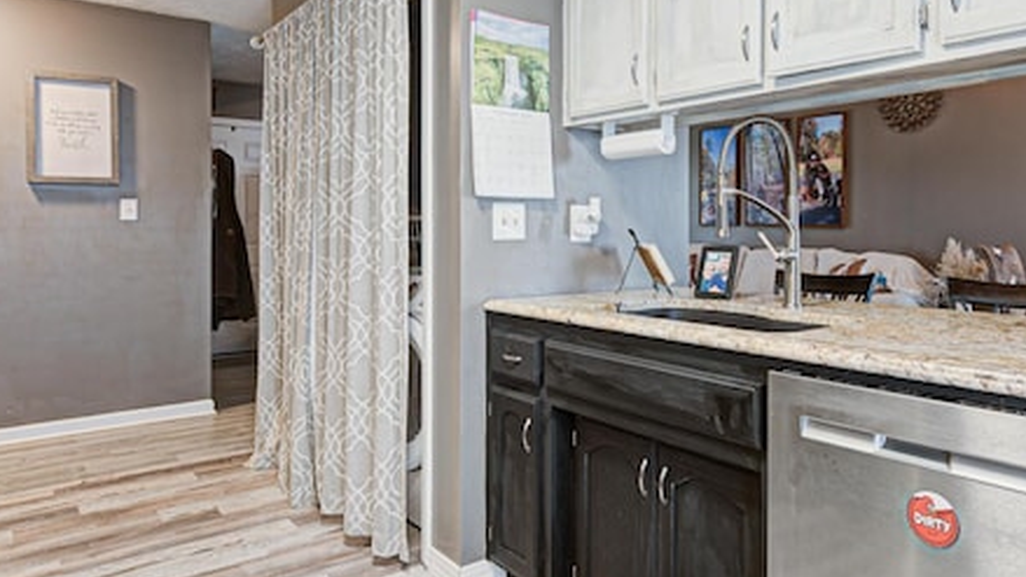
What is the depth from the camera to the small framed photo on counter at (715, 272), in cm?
234.1
